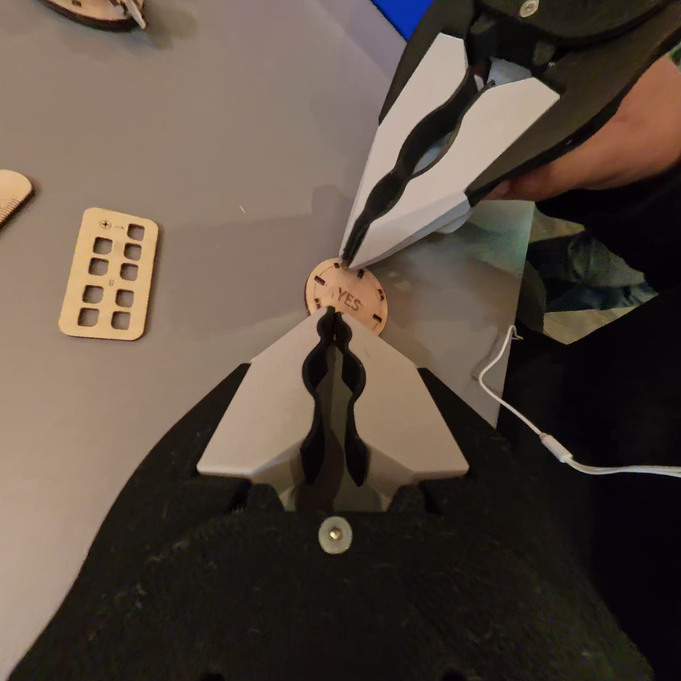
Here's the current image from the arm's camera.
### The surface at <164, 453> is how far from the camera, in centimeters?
6.8

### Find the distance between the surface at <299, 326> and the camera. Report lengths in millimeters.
117

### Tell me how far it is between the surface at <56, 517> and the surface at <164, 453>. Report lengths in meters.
0.064

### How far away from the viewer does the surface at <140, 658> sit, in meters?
0.038

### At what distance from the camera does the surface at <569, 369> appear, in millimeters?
207

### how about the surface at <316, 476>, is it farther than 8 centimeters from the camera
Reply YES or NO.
YES

